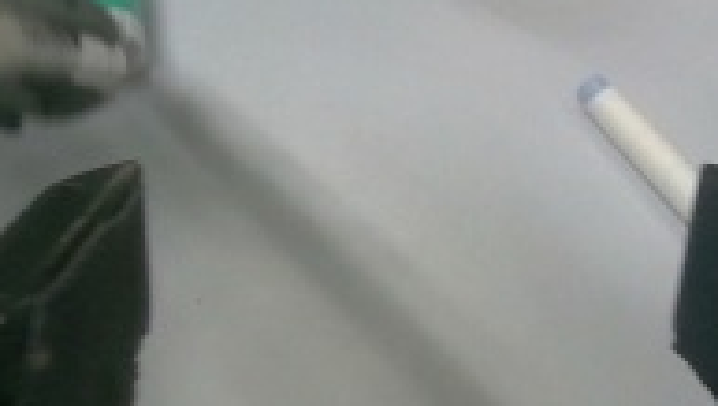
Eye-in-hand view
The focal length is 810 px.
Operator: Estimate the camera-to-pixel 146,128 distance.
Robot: Approximately 11.9 inches
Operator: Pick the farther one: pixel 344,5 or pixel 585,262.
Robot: Pixel 344,5
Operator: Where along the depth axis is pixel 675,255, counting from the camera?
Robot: Approximately 9.3 inches
